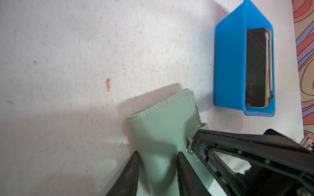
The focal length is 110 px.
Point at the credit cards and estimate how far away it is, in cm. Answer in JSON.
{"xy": [256, 67], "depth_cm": 14.0}
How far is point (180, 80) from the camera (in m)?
0.125
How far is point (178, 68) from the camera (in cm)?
12.3
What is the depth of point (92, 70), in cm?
8.3
